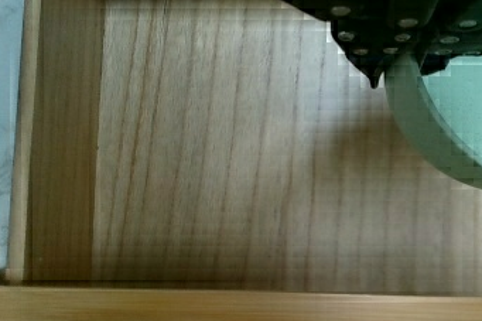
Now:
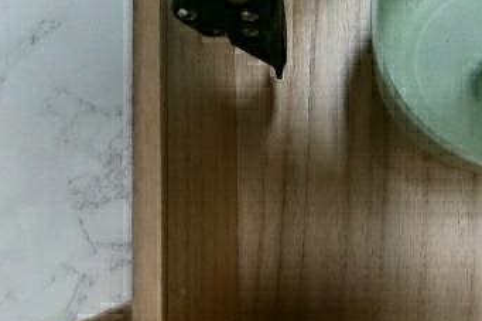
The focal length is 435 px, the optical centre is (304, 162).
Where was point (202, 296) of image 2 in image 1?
[56, 262]
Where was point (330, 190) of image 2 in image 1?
[159, 198]
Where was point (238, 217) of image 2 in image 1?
[93, 213]
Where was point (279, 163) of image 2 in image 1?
[126, 178]
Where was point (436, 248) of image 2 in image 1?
[225, 239]
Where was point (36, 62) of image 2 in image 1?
out of view
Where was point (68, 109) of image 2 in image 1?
out of view
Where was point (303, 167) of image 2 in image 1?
[142, 182]
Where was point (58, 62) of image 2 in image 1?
out of view
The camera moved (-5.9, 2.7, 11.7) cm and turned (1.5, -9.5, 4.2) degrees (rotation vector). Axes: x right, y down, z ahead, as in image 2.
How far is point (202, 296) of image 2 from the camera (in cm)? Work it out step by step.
Match in image 1: (56, 262)
Lens distortion: small
With the camera's turn undone = (56, 262) rotated by (-1.5, 9.5, -4.2) degrees = (150, 280)
Shift in x = 150 - 202 = -52 px
Pixels from centre = 150 - 304 = -154 px
Depth = (focal length * move right - pixels from centre * move ahead) / shift = (435 * (-5.9) - (-154) * 11.7) / (-52) = (-2566.5 - (-1801.8)) / (-52) = -764.7 / (-52) = 14.7 cm
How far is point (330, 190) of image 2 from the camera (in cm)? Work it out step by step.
Match in image 1: (159, 198)
Lens distortion: small
With the camera's turn undone = (159, 198) rotated by (-1.5, 9.5, -4.2) degrees = (239, 215)
Shift in x = 239 - 330 = -91 px
Pixels from centre = 239 - 304 = -65 px
Depth = (focal length * move right - pixels from centre * move ahead) / shift = (435 * (-5.9) - (-65) * 11.7) / (-91) = (-2566.5 - (-760.5)) / (-91) = -1806 / (-91) = 19.8 cm
